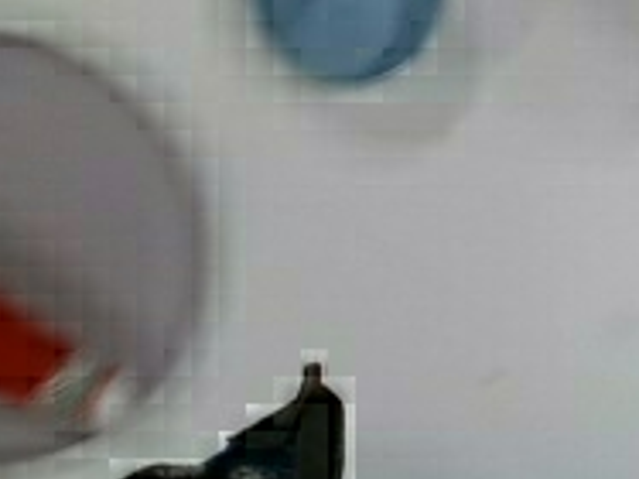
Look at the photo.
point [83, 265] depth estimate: 59.4 centimetres
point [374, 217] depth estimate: 59.4 centimetres
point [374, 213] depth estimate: 59.4 centimetres
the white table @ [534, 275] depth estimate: 59.6 centimetres
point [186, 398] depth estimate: 61.9 centimetres
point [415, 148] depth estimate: 59.3 centimetres
